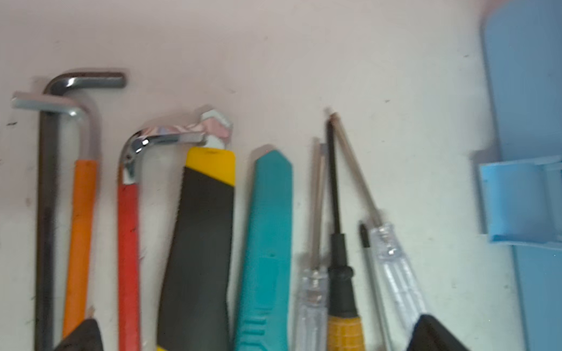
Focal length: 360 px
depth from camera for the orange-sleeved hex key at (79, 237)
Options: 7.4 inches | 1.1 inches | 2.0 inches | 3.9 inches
7.4 inches
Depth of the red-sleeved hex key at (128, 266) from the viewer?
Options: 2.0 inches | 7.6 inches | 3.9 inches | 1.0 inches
7.6 inches
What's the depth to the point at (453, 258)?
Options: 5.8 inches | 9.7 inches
9.7 inches
